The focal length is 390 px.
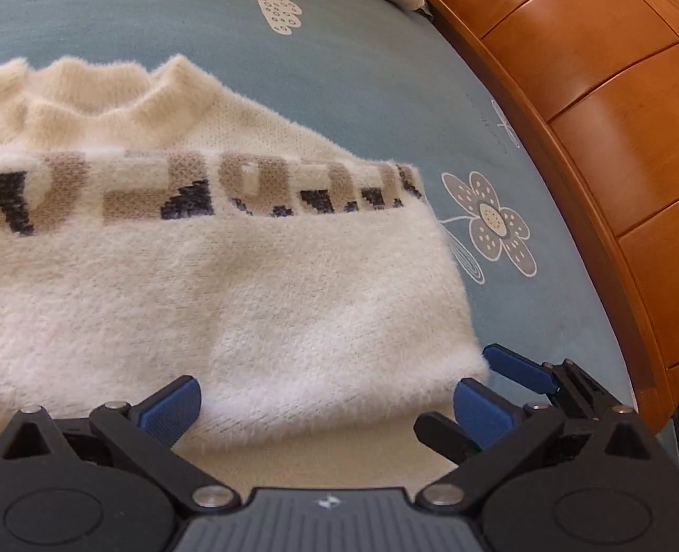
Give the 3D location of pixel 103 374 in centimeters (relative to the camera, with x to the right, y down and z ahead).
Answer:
(-9.0, 3.7, 12.7)

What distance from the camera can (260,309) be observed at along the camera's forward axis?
178 mm

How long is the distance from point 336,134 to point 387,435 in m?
0.242

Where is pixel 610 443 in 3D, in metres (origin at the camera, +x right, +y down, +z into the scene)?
(0.065, 0.039, 0.071)

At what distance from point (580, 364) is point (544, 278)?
0.122 meters

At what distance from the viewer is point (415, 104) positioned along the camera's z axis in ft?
1.496

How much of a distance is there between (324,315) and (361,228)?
0.074m

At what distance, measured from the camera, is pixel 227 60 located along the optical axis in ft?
0.932

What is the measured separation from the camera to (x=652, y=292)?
1.726 ft

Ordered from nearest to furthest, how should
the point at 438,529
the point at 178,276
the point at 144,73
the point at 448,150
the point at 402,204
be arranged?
the point at 438,529, the point at 178,276, the point at 144,73, the point at 402,204, the point at 448,150

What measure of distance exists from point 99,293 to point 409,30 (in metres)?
0.730

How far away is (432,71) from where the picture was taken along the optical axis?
57.0 centimetres

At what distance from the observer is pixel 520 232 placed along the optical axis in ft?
1.543

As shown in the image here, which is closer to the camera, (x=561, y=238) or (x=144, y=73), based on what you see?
(x=144, y=73)

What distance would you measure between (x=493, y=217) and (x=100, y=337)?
1.403 feet

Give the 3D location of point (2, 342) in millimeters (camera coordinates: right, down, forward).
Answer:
(-130, 24, 108)

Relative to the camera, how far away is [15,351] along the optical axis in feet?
0.362

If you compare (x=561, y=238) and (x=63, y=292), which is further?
(x=561, y=238)

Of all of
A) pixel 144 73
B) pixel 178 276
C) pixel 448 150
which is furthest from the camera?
pixel 448 150

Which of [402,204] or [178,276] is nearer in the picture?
[178,276]

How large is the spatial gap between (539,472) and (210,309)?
0.141 metres

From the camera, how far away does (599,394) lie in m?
0.221

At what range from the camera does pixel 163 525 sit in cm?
4.9
